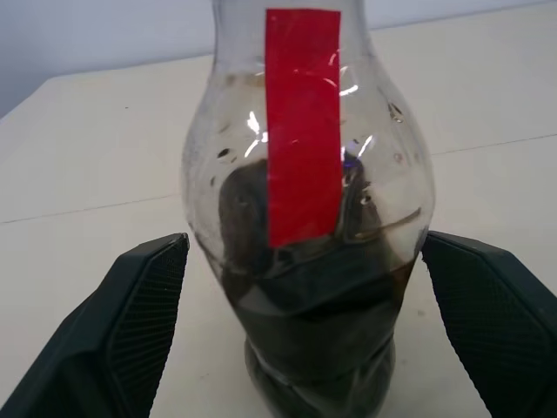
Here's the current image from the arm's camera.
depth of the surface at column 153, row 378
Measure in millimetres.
72 millimetres

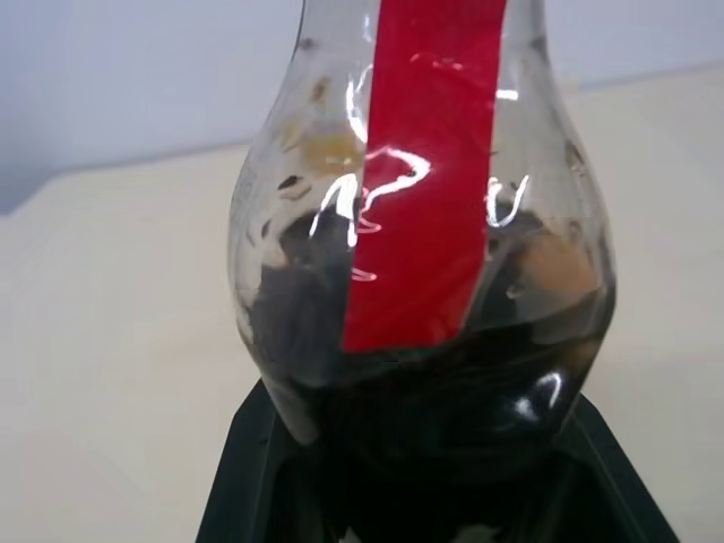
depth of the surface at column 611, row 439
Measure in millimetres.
70 millimetres

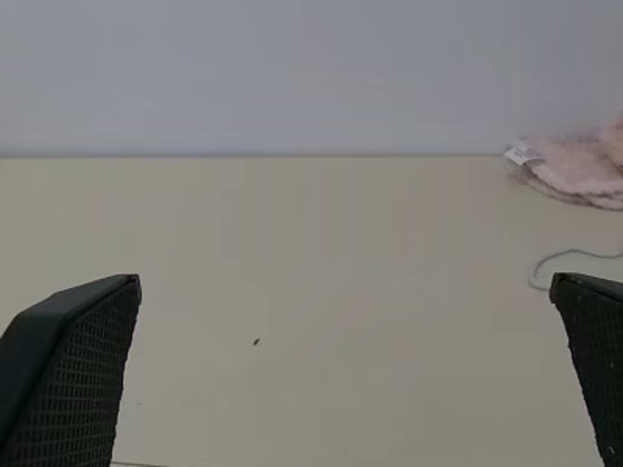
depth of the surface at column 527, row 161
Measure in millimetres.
525 millimetres

